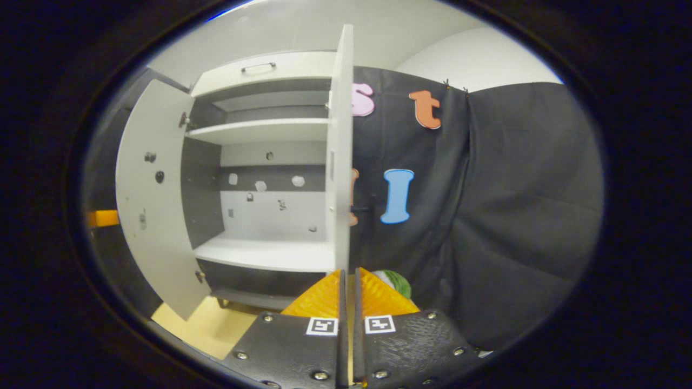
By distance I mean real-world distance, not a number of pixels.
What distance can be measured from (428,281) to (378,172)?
2.205 ft

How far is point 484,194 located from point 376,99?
24.53 inches

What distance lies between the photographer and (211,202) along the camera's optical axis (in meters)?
0.451

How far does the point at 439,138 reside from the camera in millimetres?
647

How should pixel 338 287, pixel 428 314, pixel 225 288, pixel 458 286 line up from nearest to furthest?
pixel 428 314 < pixel 338 287 < pixel 225 288 < pixel 458 286

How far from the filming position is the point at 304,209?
1.899 feet

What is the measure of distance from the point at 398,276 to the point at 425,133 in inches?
25.32

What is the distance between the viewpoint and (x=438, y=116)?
65.4cm

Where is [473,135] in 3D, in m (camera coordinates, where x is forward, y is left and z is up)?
(0.601, -0.577, 0.328)

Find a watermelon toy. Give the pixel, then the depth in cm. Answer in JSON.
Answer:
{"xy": [397, 280], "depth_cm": 48.4}

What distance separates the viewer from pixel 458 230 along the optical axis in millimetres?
633

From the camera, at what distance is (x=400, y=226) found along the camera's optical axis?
2.171 ft

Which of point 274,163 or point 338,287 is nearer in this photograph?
point 338,287

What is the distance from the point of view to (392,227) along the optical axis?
0.665m

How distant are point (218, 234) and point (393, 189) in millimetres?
673

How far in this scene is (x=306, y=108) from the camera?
1.681 feet

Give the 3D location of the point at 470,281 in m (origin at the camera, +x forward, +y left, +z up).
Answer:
(0.527, -0.524, -0.402)

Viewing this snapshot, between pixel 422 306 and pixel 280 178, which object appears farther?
pixel 422 306
